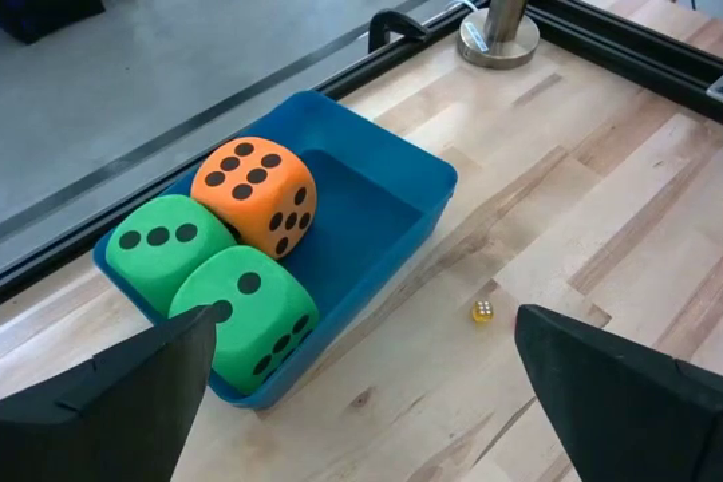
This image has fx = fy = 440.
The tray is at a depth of 42 centimeters.
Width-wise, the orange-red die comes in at 10 centimeters.
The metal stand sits 52 centimeters from the camera.
